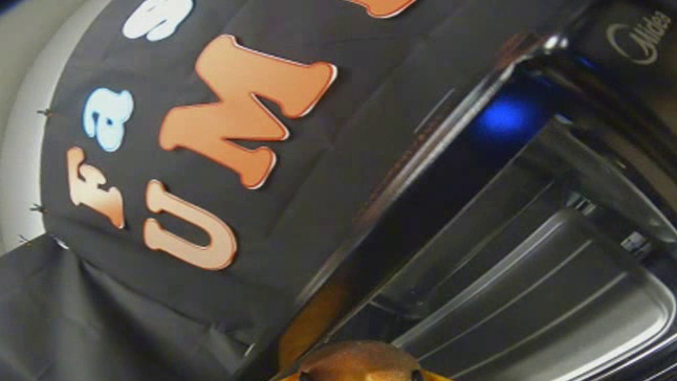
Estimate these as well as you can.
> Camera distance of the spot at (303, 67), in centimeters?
61.9 centimeters
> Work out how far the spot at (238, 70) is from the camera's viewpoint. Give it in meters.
0.646 meters
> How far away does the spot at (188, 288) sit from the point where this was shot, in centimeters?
90.9 centimeters
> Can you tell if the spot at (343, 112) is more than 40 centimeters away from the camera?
yep
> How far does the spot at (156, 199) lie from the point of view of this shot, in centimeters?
80.9 centimeters
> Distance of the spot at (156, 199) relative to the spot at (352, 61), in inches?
24.0 inches
